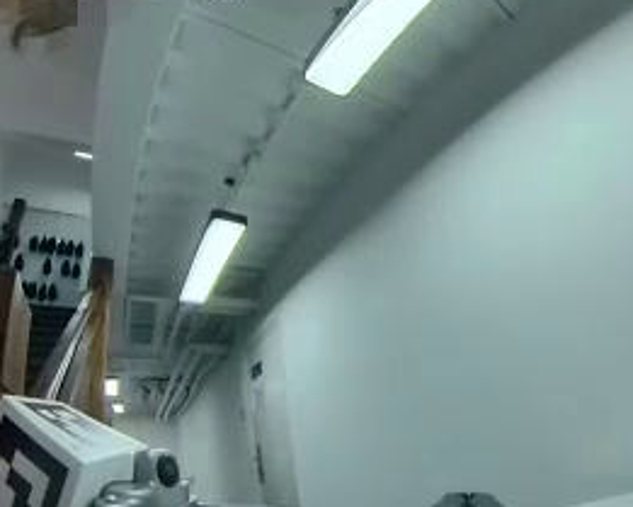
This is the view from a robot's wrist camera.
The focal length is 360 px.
Query: What is the depth value of the point at (401,447)? Answer in a sentence.
Result: From the viewpoint of this photo, the point at (401,447) is 1.48 m away.
Query: What's the camera depth reading for the point at (185,435)? Answer in a sentence.
Result: The camera is separated from the point at (185,435) by 5.26 m.
Query: Camera distance of the point at (277,139)? Answer in a sentence.
Result: The point at (277,139) is at a depth of 2.14 m.
Query: Is the point at (284,81) more distant from the camera than 3 m?
Result: no
Query: Report the depth value at the point at (563,496). Answer in a sentence.
Result: The camera sees the point at (563,496) at a depth of 0.76 m.
Query: Estimate how far from the lens the point at (428,156) is. Answer in a sentence.
Result: The distance between the lens and the point at (428,156) is 1.67 m.
